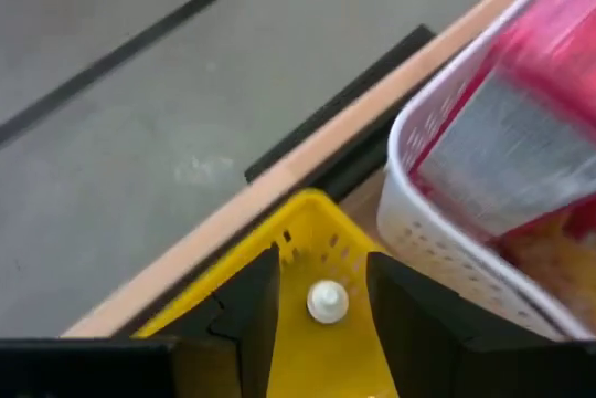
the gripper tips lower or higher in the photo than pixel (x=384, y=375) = higher
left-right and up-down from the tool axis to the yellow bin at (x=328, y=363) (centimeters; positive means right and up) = 1, -8
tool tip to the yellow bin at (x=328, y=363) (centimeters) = 9
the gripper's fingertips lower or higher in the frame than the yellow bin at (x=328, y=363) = higher
